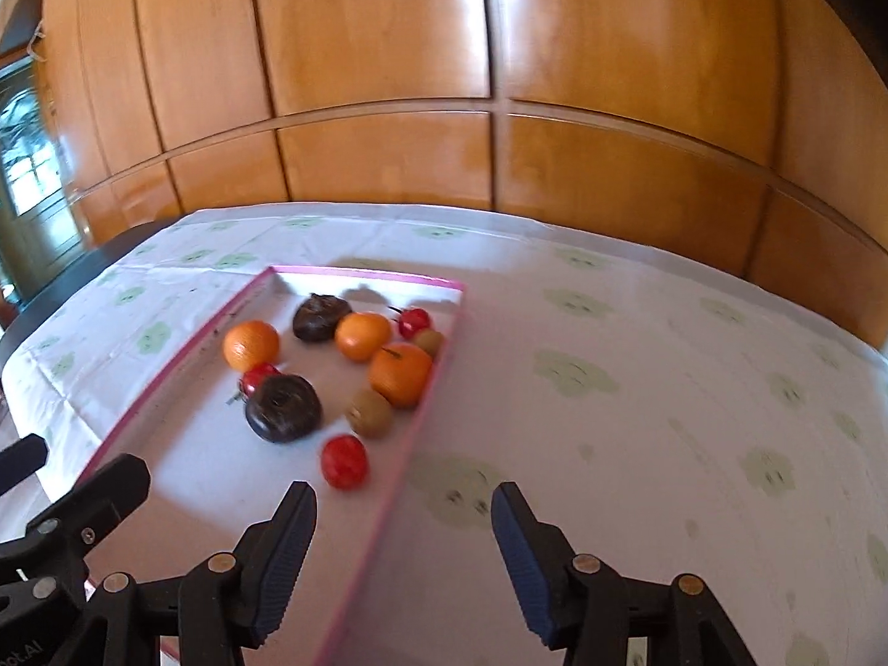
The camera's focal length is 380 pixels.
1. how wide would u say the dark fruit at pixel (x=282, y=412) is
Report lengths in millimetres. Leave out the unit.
44
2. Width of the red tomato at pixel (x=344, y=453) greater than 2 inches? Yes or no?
no
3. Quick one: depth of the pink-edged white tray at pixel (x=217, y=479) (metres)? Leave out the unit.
0.204
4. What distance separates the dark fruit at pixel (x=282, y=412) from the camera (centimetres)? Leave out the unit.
20.7
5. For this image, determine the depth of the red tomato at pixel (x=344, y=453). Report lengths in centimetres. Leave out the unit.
18.8
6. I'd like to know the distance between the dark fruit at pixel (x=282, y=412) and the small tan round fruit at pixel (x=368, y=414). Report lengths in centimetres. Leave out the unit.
4.9
